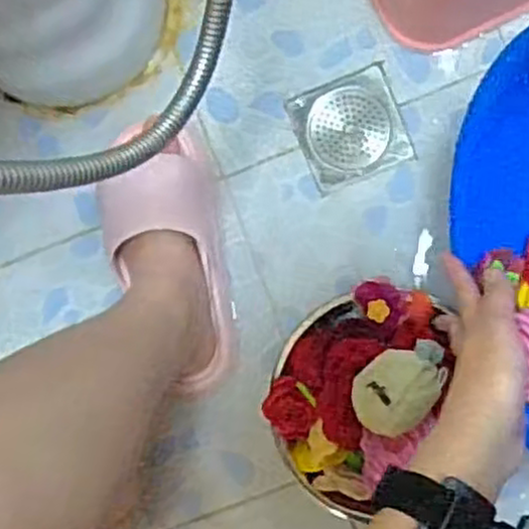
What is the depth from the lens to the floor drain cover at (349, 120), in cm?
72.6
